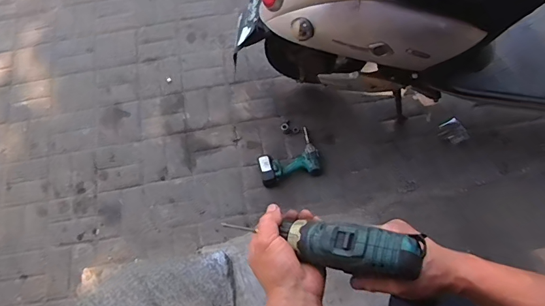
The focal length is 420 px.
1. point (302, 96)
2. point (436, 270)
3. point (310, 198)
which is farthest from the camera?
point (302, 96)

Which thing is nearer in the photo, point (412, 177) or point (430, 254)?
point (430, 254)

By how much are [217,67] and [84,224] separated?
841 millimetres

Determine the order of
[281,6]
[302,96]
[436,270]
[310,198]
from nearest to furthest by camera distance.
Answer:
[436,270], [281,6], [310,198], [302,96]

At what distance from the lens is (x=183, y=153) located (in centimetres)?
168.3

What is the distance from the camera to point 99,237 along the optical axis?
1581 mm

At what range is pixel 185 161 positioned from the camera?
65.81 inches

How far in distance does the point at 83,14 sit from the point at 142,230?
1.090m

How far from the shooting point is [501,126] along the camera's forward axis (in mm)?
1574

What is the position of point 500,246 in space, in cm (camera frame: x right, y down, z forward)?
(77.4, 31.7, 141.0)

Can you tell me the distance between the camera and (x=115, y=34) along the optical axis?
74.34 inches

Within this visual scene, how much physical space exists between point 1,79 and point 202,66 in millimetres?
897

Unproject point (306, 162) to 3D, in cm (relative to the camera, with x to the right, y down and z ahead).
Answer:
(12.8, 3.5, 158.7)

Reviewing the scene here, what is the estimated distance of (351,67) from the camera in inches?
56.90

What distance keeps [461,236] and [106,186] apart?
1336mm

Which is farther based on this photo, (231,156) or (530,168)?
(231,156)

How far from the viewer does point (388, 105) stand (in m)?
1.654

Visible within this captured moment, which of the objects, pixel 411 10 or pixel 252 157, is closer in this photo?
pixel 411 10

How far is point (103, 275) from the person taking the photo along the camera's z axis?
143.5cm

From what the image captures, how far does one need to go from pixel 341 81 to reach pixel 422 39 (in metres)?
0.356

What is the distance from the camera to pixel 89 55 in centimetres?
186.0

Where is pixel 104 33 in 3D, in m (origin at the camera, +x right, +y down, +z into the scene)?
(-0.763, -0.544, 1.902)

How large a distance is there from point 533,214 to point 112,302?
1.427 meters
